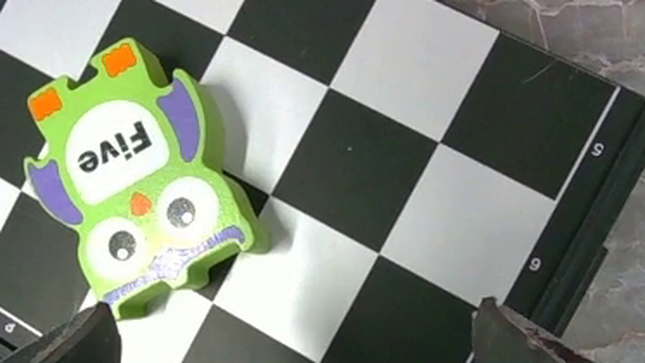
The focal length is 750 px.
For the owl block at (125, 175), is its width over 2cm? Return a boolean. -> True
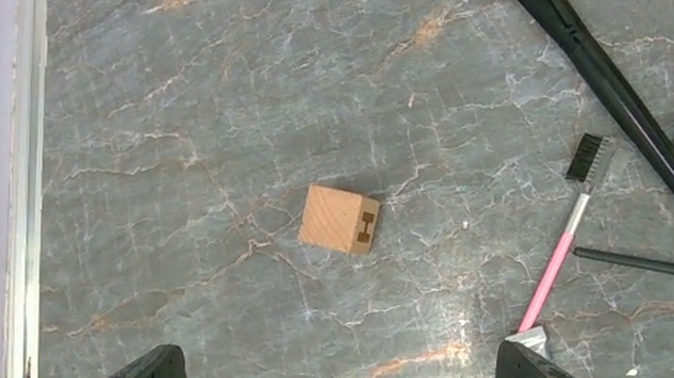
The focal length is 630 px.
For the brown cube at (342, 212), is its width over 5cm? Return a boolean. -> False
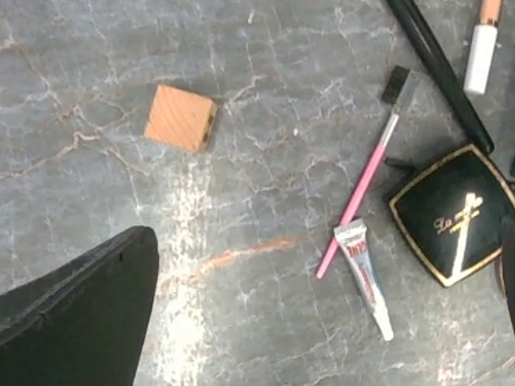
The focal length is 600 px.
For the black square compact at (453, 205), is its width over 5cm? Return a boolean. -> True
